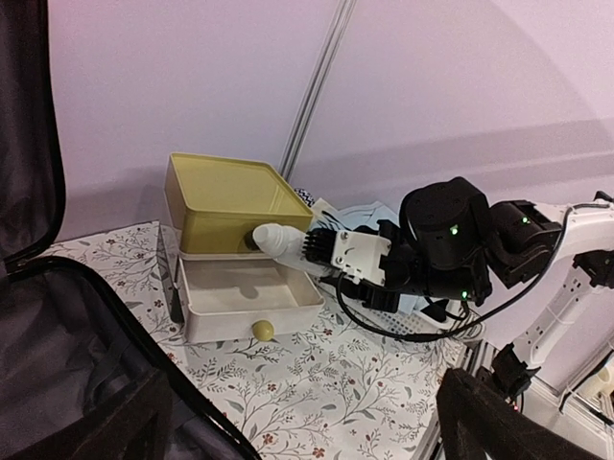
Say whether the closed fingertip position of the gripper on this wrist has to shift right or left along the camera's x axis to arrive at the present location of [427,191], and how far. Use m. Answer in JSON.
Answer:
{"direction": "right", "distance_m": 0.113}

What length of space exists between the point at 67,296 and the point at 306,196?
28.18 inches

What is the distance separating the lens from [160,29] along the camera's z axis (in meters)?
0.469

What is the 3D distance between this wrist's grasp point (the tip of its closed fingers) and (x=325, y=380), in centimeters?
45.2

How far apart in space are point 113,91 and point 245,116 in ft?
1.123

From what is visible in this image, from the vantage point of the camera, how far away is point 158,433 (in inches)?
3.17

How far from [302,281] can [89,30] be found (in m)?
0.538

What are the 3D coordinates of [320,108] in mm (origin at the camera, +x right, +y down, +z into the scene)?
(48, -333, 891)

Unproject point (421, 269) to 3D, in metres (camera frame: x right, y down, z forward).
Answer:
(0.120, 0.045, 0.318)

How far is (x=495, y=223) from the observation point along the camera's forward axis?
29.9cm

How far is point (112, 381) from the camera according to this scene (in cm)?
32.0

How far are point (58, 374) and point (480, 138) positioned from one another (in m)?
0.895

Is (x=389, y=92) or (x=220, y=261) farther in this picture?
(x=389, y=92)

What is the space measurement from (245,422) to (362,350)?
0.275 m

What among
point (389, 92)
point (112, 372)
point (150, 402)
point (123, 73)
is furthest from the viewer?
point (389, 92)

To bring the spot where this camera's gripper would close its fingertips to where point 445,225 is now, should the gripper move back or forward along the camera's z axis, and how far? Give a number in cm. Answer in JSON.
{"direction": "forward", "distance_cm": 15.3}

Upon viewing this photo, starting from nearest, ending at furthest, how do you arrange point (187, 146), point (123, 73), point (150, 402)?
point (150, 402) < point (123, 73) < point (187, 146)

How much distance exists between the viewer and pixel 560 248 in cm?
27.8

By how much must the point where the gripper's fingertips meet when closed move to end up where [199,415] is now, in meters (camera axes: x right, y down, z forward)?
(-0.106, 0.139, 0.187)

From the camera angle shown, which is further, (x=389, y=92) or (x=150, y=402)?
(x=389, y=92)

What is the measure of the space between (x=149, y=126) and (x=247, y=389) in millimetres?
507

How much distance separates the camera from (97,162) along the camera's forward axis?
1.710ft

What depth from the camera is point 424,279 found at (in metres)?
0.315

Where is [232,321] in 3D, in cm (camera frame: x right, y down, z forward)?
(-9.0, 12.1, 39.6)

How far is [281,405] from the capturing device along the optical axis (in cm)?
42.9

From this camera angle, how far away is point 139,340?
12.57 inches

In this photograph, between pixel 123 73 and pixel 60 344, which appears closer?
pixel 60 344
